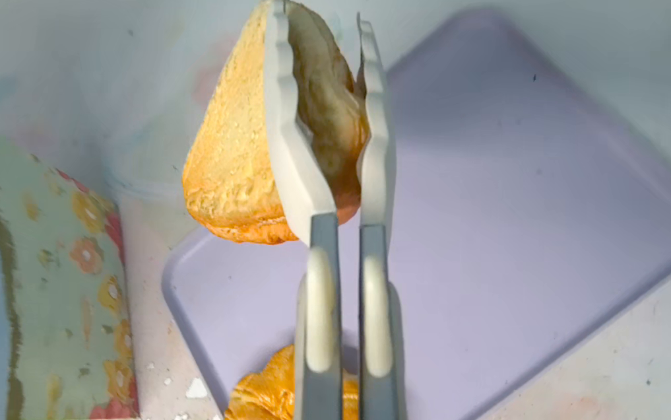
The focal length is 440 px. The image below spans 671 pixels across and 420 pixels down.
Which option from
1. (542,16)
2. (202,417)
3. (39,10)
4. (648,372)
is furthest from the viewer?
(39,10)

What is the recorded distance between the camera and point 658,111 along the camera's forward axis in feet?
1.18

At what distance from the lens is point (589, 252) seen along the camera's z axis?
0.33 metres

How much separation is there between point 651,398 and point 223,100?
325 mm

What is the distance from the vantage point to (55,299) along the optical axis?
342 millimetres

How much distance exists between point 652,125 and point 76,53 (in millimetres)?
596

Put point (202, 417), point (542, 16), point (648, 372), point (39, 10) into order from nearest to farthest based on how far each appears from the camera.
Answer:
point (648, 372), point (202, 417), point (542, 16), point (39, 10)

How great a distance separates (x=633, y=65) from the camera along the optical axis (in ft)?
1.24

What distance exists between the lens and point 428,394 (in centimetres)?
32.4

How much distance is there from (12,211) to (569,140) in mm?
428

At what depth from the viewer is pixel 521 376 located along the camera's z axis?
0.31m

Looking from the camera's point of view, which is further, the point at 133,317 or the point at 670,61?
the point at 133,317

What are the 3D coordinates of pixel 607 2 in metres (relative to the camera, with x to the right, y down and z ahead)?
(0.228, -0.157, 0.403)

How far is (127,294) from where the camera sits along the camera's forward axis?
43.4 cm

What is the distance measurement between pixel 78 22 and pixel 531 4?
0.51 meters

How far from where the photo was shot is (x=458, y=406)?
0.32 m

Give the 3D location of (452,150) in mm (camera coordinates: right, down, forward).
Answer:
(101, -44, 392)

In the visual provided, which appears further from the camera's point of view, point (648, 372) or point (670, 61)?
point (670, 61)

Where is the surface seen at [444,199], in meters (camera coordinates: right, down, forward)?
(0.092, -0.005, 0.377)

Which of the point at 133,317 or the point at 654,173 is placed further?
the point at 133,317

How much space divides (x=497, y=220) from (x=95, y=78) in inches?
18.26

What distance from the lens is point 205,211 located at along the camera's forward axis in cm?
22.5
